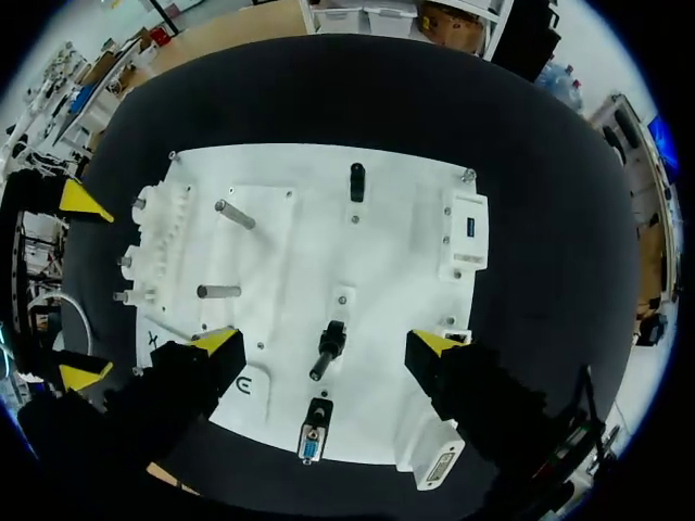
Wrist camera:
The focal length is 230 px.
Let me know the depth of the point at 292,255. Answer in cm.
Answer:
16.1 centimeters.
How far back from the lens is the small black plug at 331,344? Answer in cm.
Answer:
11.7 centimeters.
